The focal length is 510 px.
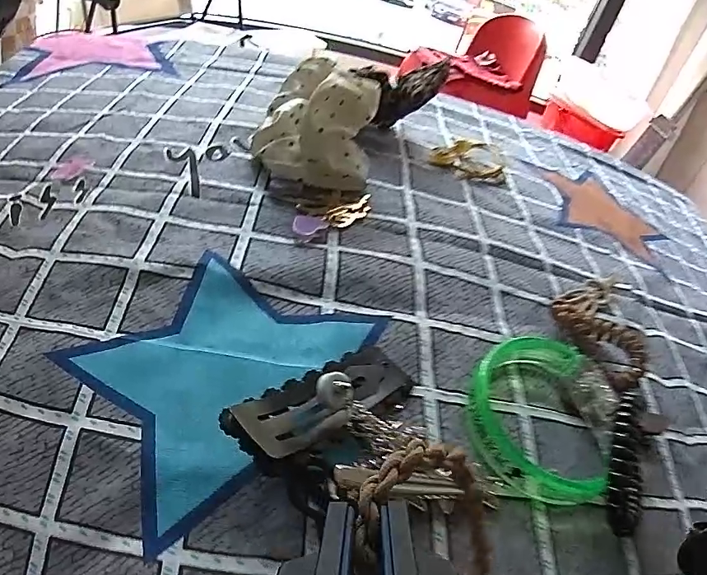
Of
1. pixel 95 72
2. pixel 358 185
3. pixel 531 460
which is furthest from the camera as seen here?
pixel 95 72

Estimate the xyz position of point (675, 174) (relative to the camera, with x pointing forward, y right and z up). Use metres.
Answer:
(1.767, 1.302, 0.530)

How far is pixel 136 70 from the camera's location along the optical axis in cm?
38.3

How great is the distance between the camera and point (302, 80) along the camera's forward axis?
0.302 m

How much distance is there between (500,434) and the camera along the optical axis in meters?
0.176

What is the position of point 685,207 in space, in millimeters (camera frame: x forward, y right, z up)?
(495, 378, 111)

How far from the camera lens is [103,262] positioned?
0.676 ft

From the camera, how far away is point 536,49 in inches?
58.11

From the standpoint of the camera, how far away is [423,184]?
32.2cm

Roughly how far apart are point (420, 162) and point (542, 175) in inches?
4.75

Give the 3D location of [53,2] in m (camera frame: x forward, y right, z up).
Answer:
(1.444, -1.096, 1.130)

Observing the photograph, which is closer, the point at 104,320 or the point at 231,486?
the point at 231,486

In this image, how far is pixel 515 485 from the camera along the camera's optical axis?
0.173 metres

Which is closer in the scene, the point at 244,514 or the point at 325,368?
the point at 244,514

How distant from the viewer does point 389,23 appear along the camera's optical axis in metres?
1.889

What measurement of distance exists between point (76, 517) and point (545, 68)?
212.1 cm

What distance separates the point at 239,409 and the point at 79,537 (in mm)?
65

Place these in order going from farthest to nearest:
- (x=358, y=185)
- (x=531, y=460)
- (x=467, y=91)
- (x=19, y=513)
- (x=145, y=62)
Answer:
(x=467, y=91)
(x=145, y=62)
(x=358, y=185)
(x=531, y=460)
(x=19, y=513)

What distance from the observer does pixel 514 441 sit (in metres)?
0.188

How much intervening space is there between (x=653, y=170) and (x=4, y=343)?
2.284 metres

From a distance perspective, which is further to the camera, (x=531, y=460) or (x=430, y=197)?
(x=430, y=197)

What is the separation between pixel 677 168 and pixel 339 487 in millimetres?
2176

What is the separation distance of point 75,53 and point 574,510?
530mm
